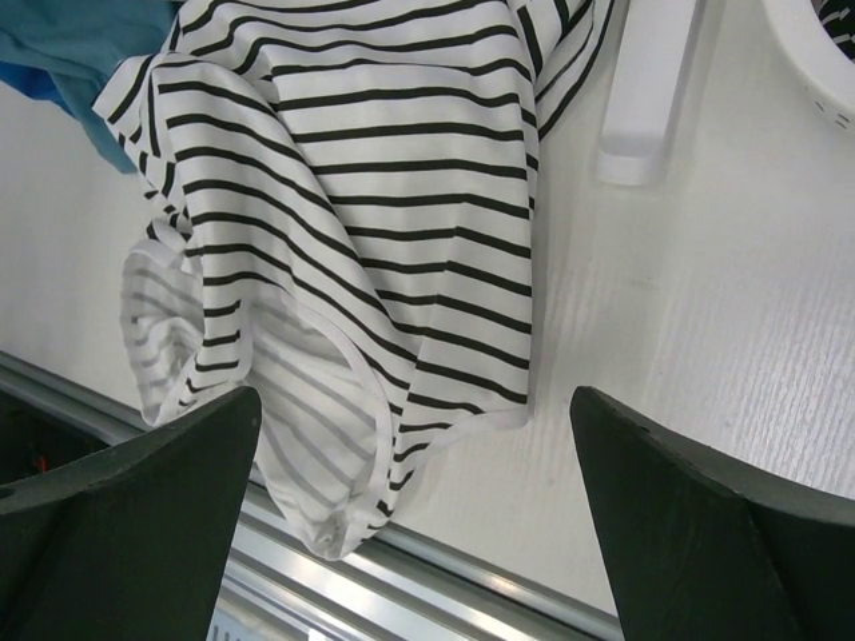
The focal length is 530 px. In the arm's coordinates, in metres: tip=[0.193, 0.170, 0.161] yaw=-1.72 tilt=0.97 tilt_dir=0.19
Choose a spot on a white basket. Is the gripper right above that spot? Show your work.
White basket: at (826, 72)
Where the gripper would land: (530, 369)
Offset right in the image ≈ 0.110 m
Offset up in the image ≈ 0.101 m
Image right, in the arm's axes = (cos(yaw), sin(yaw)) = (cos(-1.72), sin(-1.72)) = (-0.149, -0.989)
Image up, in the arm's axes = (-sin(yaw), cos(yaw)) = (0.989, -0.149)
Move = offset right × image right + offset up × image up = 0.110 × (-0.149, -0.989) + 0.101 × (0.989, -0.149) = (0.083, -0.124) m
Target = tip + move = (0.193, 0.170) + (0.083, -0.124) = (0.276, 0.046) m
Distance to move = √(0.083² + (-0.124)²) = 0.149 m
Lined up (within 0.02 m)? 0.149 ≥ 0.02, so no
